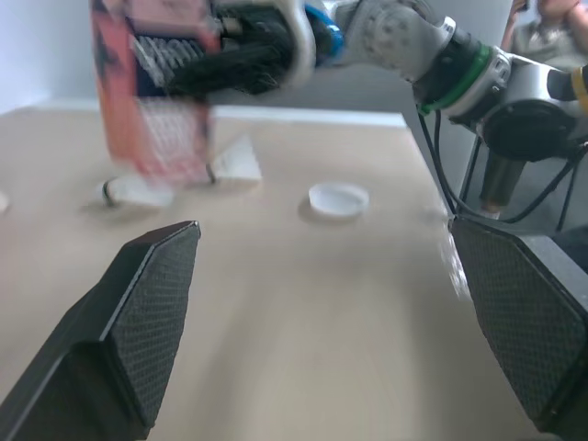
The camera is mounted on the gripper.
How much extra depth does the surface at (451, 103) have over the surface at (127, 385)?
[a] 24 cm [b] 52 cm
a
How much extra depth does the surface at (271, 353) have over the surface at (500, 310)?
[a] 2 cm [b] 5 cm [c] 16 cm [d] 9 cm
c
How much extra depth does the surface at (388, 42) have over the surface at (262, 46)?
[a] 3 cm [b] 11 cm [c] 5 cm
c
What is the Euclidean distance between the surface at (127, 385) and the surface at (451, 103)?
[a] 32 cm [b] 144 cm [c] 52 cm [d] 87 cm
a
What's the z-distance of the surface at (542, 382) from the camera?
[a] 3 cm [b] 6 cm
b
